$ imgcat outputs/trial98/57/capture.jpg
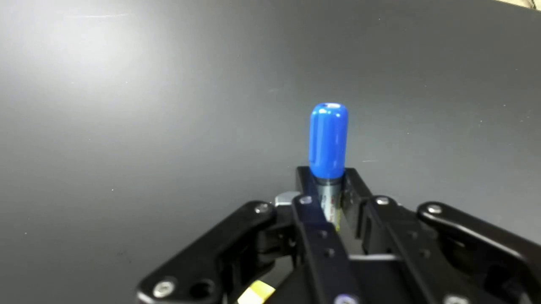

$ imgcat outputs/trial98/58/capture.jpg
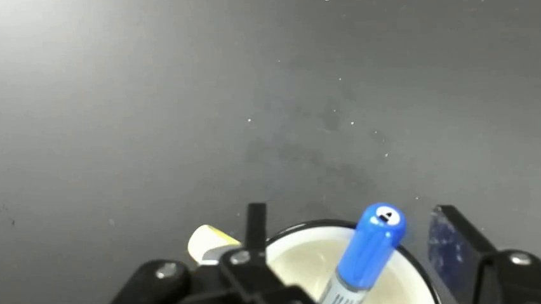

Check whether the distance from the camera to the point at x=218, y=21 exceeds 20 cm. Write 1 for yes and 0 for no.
1
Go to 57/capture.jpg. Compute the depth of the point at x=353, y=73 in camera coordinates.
~35 cm
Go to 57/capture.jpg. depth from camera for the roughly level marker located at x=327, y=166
~16 cm
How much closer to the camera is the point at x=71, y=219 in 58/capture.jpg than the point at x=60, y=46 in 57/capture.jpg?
9 cm
